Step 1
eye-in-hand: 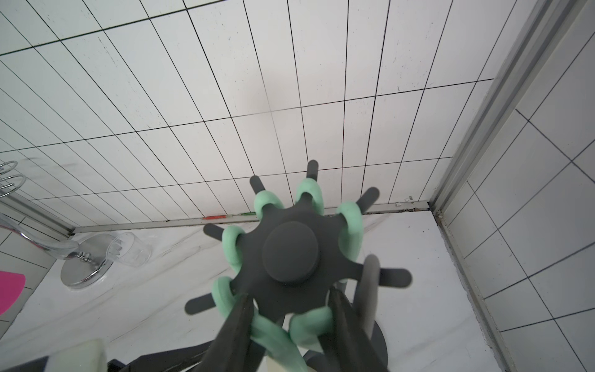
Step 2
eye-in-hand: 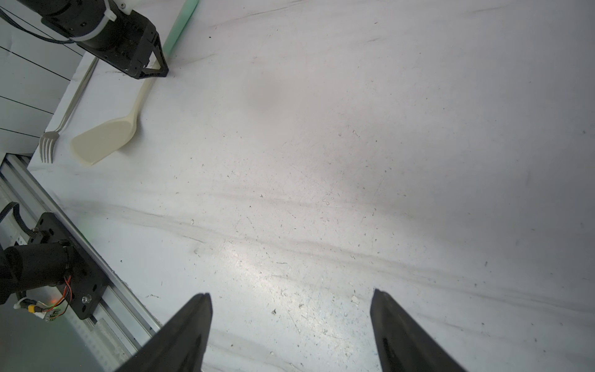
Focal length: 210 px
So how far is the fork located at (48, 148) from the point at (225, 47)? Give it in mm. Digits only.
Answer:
408
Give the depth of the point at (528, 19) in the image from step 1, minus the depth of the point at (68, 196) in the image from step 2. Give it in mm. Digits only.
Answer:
-109
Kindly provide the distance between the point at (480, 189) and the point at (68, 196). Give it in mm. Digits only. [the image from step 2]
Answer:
623
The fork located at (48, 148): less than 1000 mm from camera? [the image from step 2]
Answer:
Yes.
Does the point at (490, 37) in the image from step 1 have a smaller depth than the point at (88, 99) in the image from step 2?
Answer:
Yes.
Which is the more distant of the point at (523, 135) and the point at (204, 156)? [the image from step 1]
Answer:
point at (204, 156)
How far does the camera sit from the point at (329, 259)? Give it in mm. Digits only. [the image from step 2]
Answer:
239
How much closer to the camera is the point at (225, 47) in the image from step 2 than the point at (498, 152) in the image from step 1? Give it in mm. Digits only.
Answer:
54
